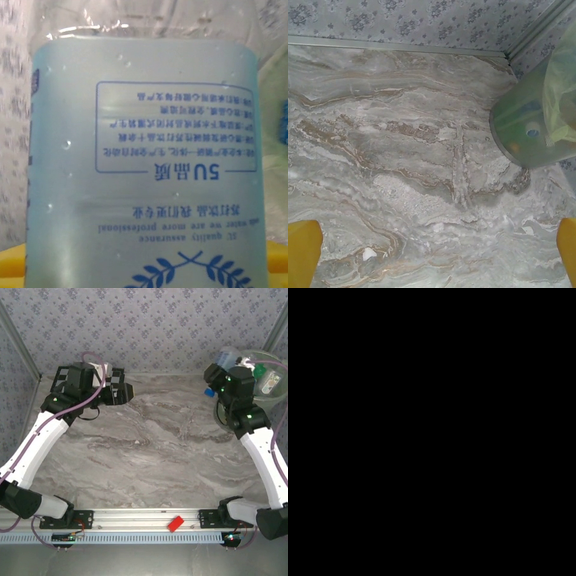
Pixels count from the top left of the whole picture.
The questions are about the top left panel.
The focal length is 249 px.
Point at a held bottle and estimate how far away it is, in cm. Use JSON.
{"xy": [142, 174], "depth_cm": 5.6}
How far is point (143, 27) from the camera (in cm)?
6.1
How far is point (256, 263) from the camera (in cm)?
5.6
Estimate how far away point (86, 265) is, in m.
0.05
